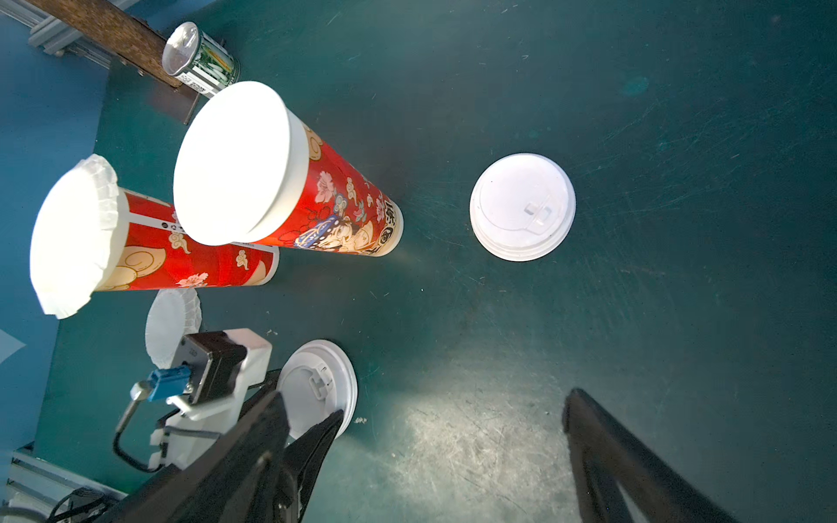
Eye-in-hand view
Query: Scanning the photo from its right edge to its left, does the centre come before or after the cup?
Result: before
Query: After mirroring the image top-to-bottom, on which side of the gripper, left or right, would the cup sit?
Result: left
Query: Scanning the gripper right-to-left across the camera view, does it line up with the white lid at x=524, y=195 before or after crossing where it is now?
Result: before
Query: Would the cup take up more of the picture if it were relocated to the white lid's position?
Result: no
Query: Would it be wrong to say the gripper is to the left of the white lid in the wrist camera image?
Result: no
